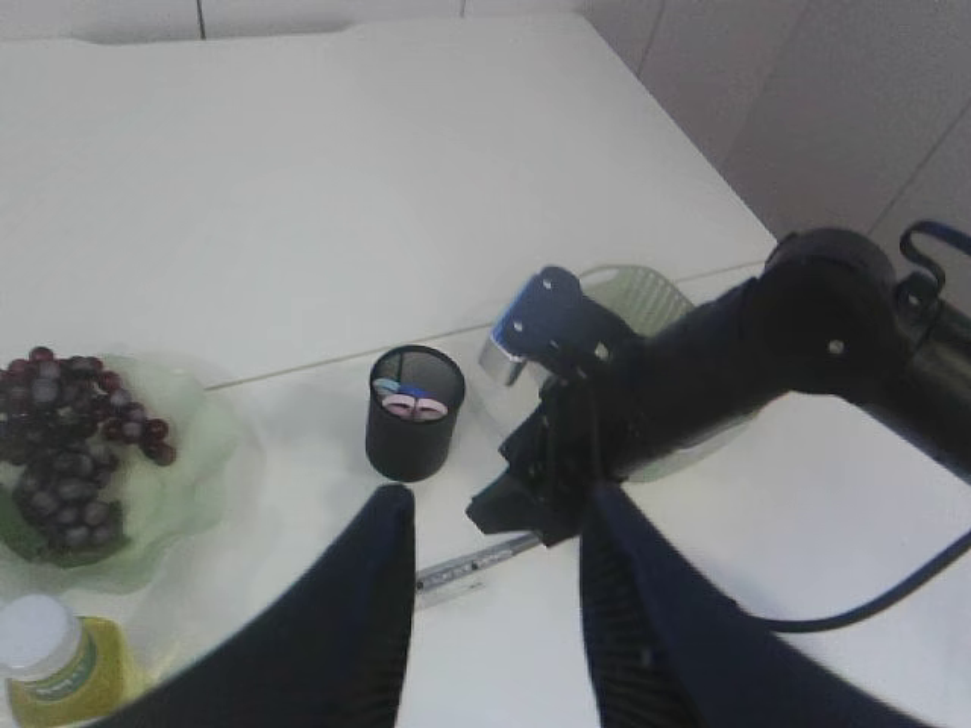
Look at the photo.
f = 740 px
### If the hand keeps moving straight where it points, how far until the fingertips are level with the bottle? I need it in inches.
8.1 inches or so.

### My fingers vs the bottle: how far apart, left to right? I need it in inches.
Looks like 8.8 inches left.

